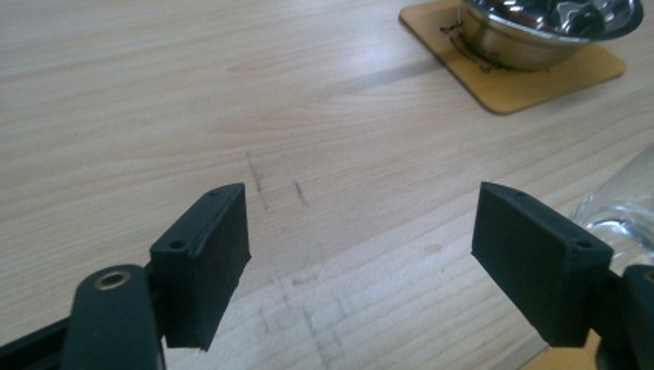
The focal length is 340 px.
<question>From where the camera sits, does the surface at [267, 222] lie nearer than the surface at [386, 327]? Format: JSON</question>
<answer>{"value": false}</answer>
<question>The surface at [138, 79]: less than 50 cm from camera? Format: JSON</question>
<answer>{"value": true}</answer>
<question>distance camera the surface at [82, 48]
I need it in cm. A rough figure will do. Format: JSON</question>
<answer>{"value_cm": 25}</answer>
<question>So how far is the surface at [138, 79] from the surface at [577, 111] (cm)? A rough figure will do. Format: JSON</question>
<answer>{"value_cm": 32}</answer>
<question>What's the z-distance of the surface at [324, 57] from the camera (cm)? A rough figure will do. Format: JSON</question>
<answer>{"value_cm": 26}</answer>
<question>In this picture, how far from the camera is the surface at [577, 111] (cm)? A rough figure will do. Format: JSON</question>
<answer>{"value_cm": 24}</answer>
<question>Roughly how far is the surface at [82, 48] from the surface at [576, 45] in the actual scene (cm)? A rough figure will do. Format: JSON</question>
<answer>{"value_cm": 35}</answer>
